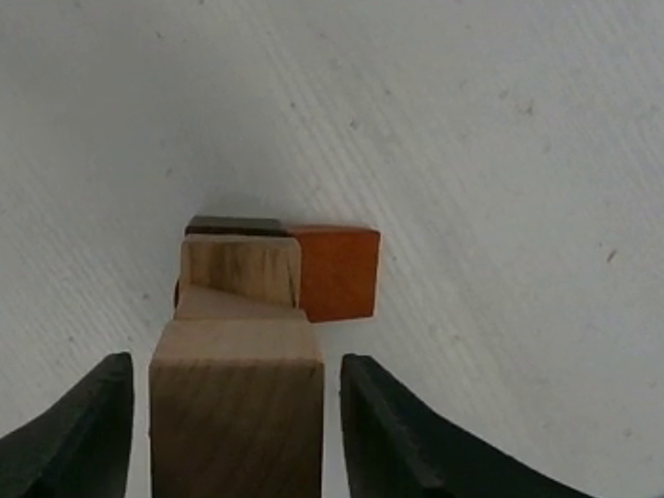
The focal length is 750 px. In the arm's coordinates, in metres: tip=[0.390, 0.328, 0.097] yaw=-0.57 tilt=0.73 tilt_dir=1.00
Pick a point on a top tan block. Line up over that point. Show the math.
Top tan block: pixel (234, 449)
Going straight down, the gripper lands at: (242, 350)
Error right in the image ≈ -0.001 m
Error up in the image ≈ -0.011 m
Image right, in the arm's axes = (cos(yaw), sin(yaw)) = (cos(-0.57), sin(-0.57)) = (0.842, -0.540)
Image up, in the arm's axes = (-sin(yaw), cos(yaw)) = (0.540, 0.842)
Move = error right * image right + error up * image up = -0.001 * (0.842, -0.540) + (-0.011) * (0.540, 0.842) = (-0.007, -0.009) m
Goal = tip + move = (0.390, 0.328) + (-0.007, -0.009) = (0.383, 0.319) m
Distance to move = sqrt((-0.007)^2 + (-0.009)^2) = 0.011 m
Lined up before moving (within 0.02 m)? 0.011 < 0.02, so yes
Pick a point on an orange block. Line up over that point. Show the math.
Orange block: pixel (333, 274)
Going straight down, the gripper lands at: (242, 350)
Error right in the image ≈ 0.028 m
Error up in the image ≈ 0.000 m
Image right, in the arm's axes = (cos(yaw), sin(yaw)) = (cos(-0.57), sin(-0.57)) = (0.842, -0.540)
Image up, in the arm's axes = (-sin(yaw), cos(yaw)) = (0.540, 0.842)
Move = error right * image right + error up * image up = 0.028 * (0.842, -0.540) + 0.000 * (0.540, 0.842) = (0.024, -0.015) m
Goal = tip + move = (0.390, 0.328) + (0.024, -0.015) = (0.414, 0.313) m
Distance to move = sqrt(0.024^2 + (-0.015)^2) = 0.028 m
Lined up before moving (within 0.02 m)? 0.028 >= 0.02, so no
